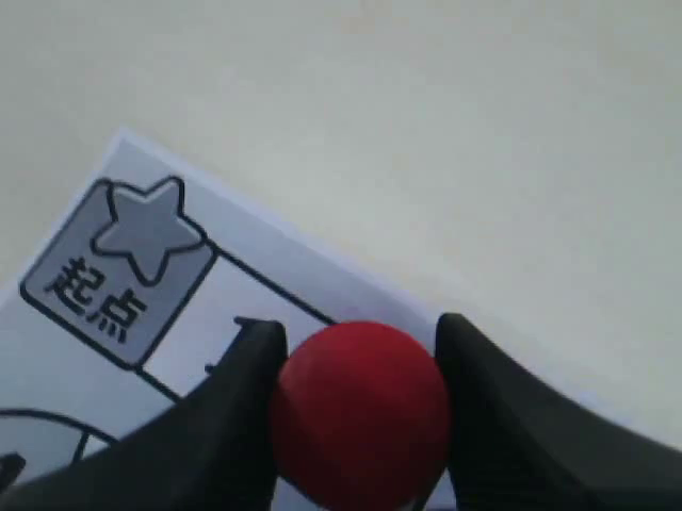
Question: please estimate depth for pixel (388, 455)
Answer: 89mm

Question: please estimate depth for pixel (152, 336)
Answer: 167mm

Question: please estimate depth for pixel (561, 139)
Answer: 167mm

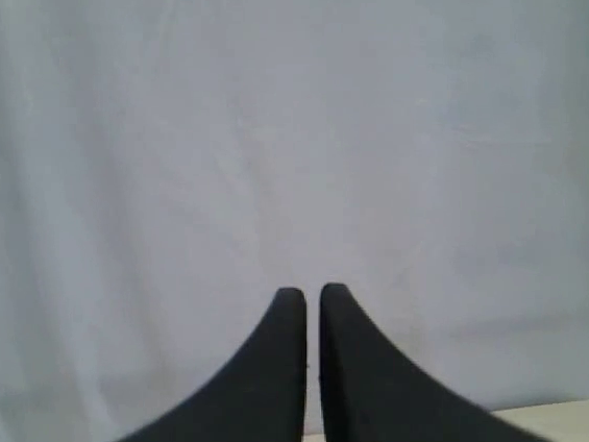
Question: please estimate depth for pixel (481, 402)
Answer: 721mm

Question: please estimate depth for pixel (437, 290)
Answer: 696mm

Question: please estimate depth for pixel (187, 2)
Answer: 637mm

